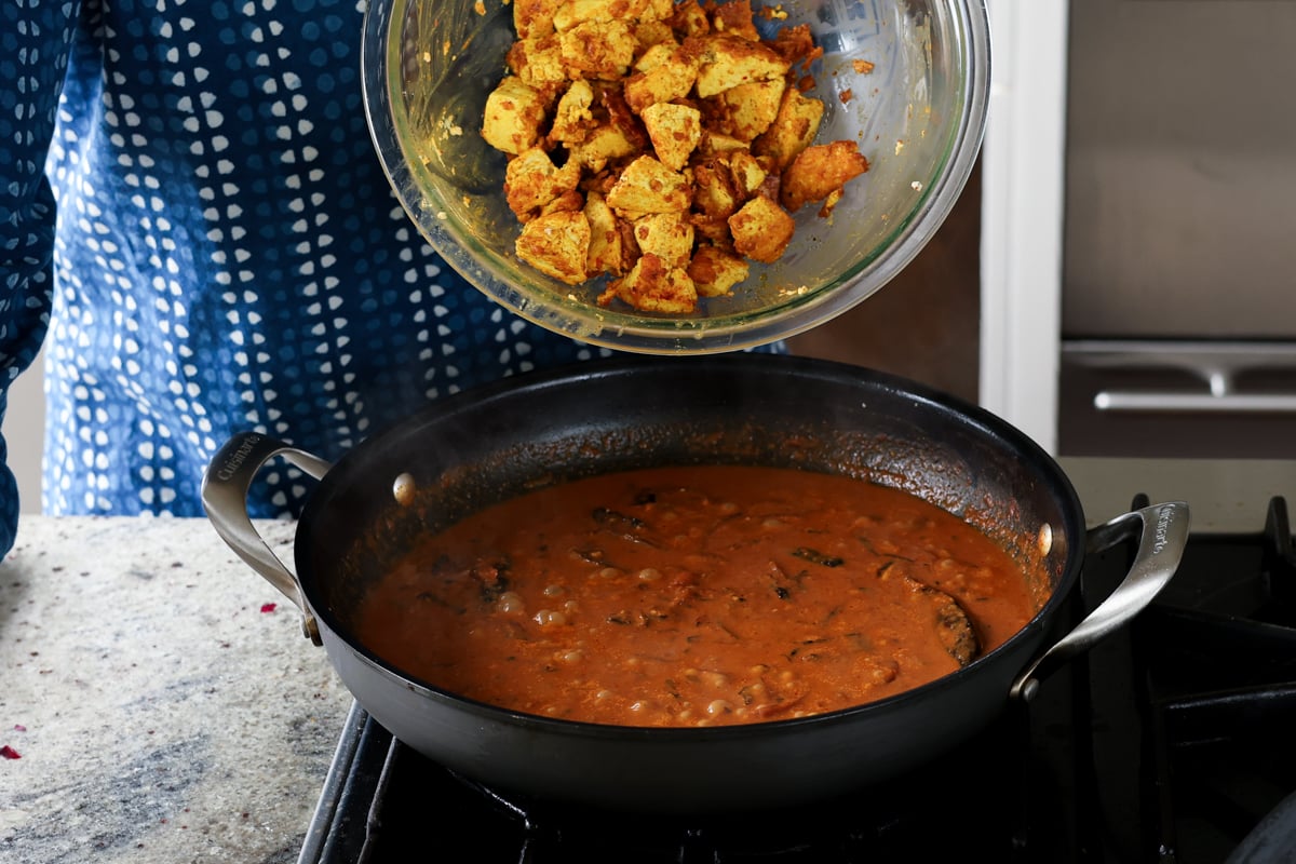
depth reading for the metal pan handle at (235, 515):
71.9 cm.
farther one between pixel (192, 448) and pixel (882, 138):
Pixel (192, 448).
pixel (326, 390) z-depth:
89.7 cm.
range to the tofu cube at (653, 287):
74.6 cm.
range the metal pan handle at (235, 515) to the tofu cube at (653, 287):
17.4 cm.
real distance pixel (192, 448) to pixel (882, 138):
36.6 cm.
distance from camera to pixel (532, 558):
83.2 cm.
